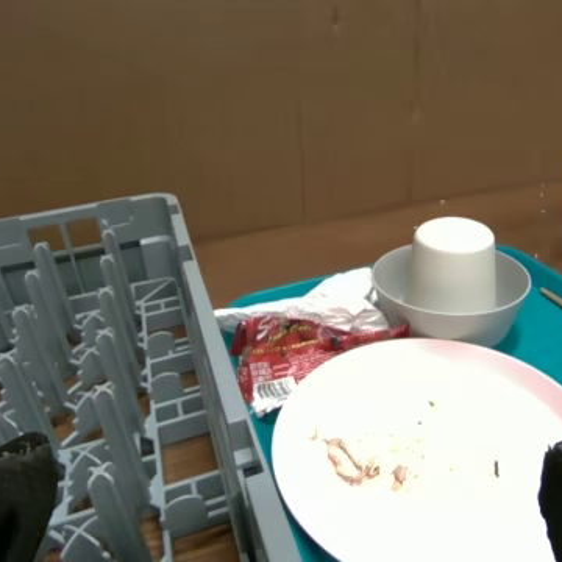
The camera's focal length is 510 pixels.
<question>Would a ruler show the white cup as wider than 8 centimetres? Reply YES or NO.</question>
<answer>NO</answer>
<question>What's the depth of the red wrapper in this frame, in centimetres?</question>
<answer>35.7 centimetres</answer>
